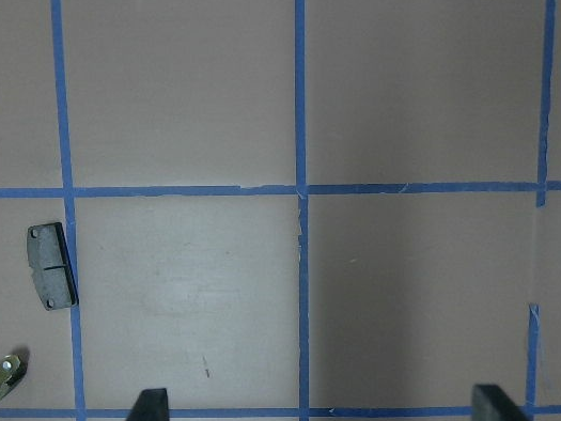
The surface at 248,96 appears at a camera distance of 50 cm.
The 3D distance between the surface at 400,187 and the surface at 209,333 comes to 25 cm.
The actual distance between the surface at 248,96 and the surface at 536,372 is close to 42 cm.
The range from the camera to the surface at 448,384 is 53 cm.
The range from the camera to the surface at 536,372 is 52 cm.
